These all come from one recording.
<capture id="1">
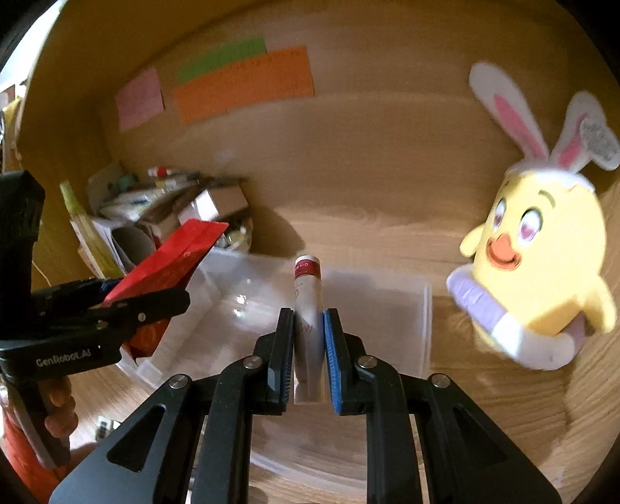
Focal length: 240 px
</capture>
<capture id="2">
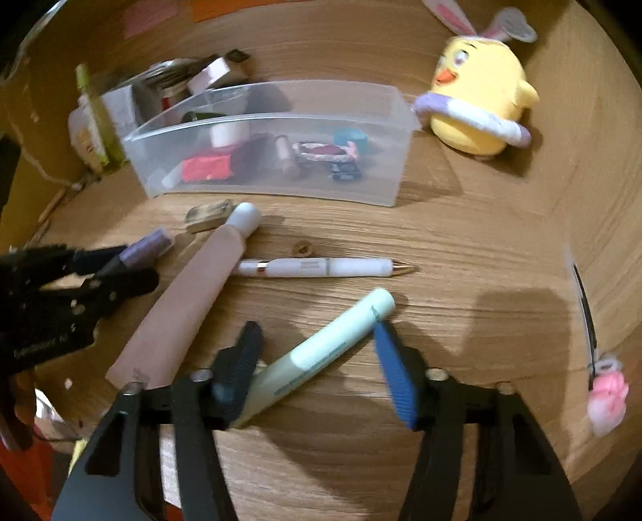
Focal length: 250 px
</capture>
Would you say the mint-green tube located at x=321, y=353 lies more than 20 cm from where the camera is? No
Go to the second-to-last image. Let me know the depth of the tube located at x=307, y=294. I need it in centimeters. 12.6 cm
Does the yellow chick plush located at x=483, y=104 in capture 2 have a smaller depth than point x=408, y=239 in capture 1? Yes
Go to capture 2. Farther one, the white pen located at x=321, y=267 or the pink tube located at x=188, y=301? The white pen
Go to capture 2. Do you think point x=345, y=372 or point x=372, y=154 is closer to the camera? Point x=345, y=372
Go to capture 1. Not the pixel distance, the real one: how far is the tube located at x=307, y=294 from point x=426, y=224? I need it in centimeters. 21.5 cm
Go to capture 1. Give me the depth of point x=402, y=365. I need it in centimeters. 19.2 cm
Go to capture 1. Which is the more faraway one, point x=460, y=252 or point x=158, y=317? Point x=460, y=252
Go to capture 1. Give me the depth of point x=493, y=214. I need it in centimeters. 17.2 cm
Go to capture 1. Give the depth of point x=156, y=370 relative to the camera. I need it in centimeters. 20.4 cm
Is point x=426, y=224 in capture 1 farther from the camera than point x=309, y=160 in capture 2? Yes
